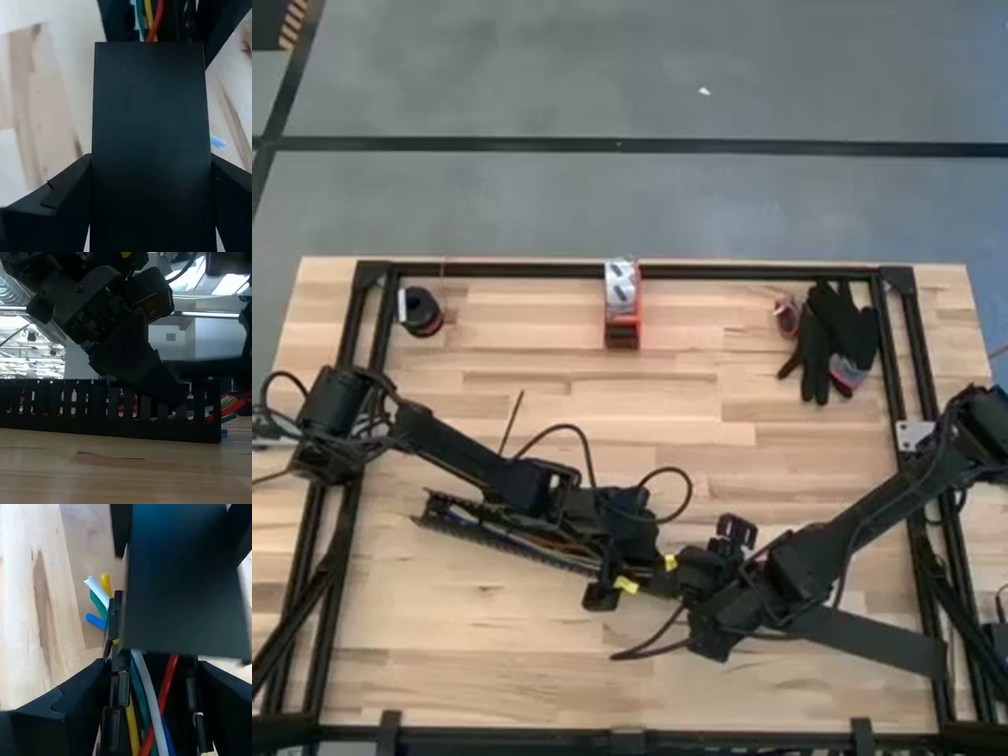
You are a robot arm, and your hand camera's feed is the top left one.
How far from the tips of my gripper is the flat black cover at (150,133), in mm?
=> ~25 millimeters
